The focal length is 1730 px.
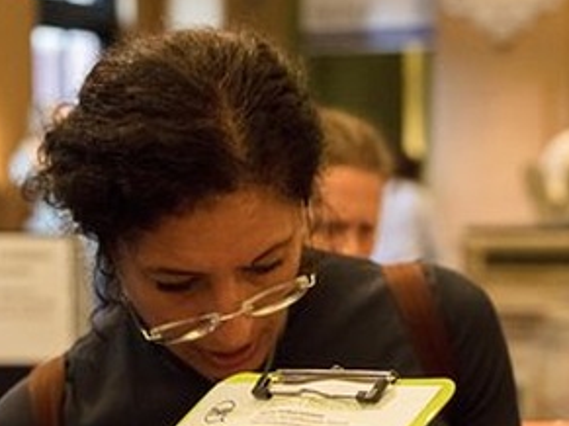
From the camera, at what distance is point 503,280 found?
816 centimetres

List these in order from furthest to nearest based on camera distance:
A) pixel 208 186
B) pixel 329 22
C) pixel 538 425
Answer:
pixel 329 22, pixel 538 425, pixel 208 186

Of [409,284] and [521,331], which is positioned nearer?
[409,284]

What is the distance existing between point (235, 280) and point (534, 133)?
10690 millimetres

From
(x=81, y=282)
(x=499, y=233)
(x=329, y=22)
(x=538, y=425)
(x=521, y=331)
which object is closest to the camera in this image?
(x=538, y=425)

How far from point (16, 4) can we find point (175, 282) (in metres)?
8.51

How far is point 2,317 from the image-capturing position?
17.3ft

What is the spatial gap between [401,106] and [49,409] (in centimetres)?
1248

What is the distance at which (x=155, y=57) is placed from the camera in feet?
6.08

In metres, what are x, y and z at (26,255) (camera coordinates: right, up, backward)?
(-0.78, -0.13, -5.22)

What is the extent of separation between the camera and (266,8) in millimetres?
13620

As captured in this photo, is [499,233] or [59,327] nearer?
[59,327]

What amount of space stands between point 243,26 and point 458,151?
10621 mm

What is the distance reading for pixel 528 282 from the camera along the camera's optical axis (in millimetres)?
8036

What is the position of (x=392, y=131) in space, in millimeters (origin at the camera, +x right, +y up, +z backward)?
(889, 668, -14397)

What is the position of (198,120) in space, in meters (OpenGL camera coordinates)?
(-0.09, 0.10, -1.80)

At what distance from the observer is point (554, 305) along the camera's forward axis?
24.0 feet

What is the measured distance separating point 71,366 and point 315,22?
12.1 metres

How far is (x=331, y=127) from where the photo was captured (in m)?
3.03

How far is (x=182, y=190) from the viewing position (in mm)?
1779

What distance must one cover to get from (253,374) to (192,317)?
0.62ft

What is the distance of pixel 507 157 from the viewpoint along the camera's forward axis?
12.4 meters

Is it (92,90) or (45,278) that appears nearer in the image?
(92,90)
